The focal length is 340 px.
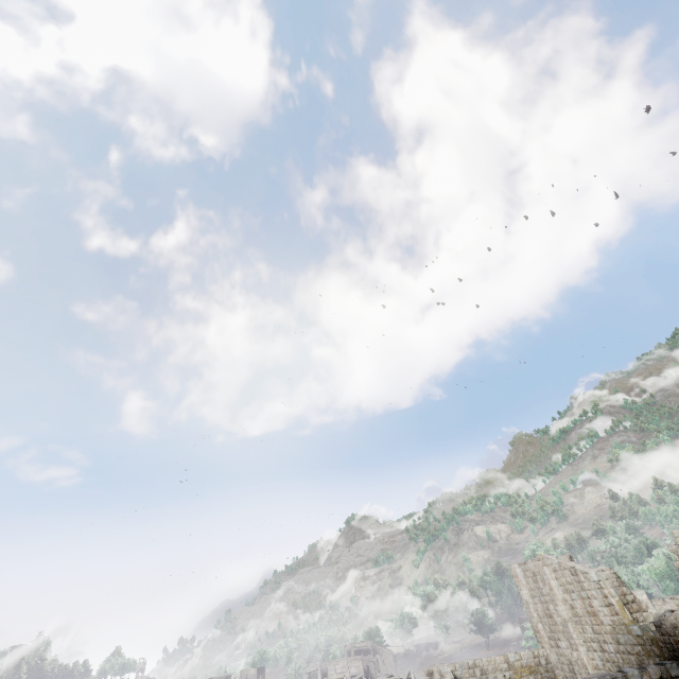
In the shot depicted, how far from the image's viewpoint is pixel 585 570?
24578 millimetres

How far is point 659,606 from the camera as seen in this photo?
30844mm

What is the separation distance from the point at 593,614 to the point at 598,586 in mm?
2492

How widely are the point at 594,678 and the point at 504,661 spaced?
14254 millimetres

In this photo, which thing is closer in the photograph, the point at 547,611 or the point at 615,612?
the point at 615,612

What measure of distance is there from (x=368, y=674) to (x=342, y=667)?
4.74 meters

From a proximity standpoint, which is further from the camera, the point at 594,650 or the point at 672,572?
the point at 672,572

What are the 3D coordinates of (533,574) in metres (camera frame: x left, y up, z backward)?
(-17.17, -20.84, -30.11)

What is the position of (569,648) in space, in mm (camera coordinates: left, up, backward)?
(-17855, -24040, -26391)

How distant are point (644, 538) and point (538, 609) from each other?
238 feet

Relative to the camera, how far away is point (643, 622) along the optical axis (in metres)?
22.2

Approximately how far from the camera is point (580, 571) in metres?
24.8

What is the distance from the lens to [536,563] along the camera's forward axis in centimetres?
2961

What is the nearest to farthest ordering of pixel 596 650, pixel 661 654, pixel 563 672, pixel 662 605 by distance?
pixel 661 654 → pixel 596 650 → pixel 563 672 → pixel 662 605

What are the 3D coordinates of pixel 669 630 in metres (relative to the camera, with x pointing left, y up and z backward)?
(-18.02, -15.88, -18.52)

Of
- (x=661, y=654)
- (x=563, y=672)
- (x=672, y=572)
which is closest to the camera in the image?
(x=661, y=654)

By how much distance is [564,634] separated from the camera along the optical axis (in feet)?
87.7

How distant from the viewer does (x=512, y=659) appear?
28.0m

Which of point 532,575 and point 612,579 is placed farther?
point 532,575

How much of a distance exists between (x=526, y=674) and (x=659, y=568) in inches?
1809

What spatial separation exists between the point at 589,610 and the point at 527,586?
741cm

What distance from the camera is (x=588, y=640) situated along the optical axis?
24.5 m

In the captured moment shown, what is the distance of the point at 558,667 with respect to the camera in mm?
27719
